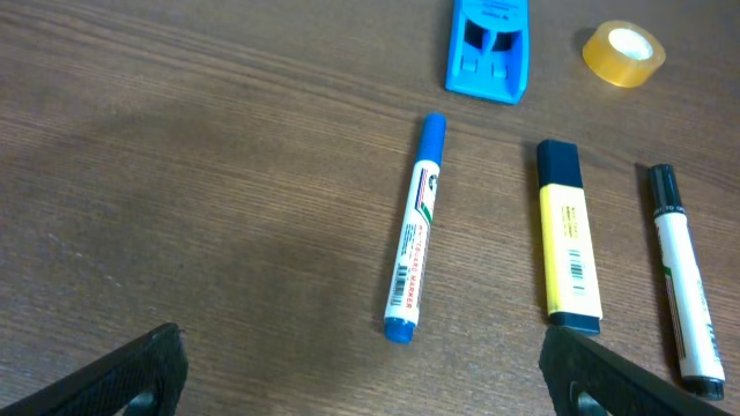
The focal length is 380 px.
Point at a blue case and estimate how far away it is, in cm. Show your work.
Position in the image: (489, 42)
Endpoints: (449, 45), (529, 53)
Size in the image = sqrt((529 - 449)**2 + (53 - 45)**2) = 80 px
Actual size ~ 5.5 cm
Distance = focal length * actual size / size in the image = 380 * 5.5 / 80 = 26.1 cm
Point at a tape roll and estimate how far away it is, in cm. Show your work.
Position in the image: (622, 51)
Endpoints: (598, 28), (647, 78)
Size in the image = sqrt((647 - 598)**2 + (78 - 28)**2) = 70 px
Actual size ~ 5.4 cm
Distance = focal length * actual size / size in the image = 380 * 5.4 / 70 = 29.3 cm
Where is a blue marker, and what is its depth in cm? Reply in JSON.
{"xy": [401, 307], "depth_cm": 17.4}
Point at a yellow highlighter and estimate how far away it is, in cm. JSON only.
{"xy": [574, 301], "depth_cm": 18.7}
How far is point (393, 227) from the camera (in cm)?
21.1
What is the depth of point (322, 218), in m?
0.21
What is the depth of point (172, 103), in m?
0.23
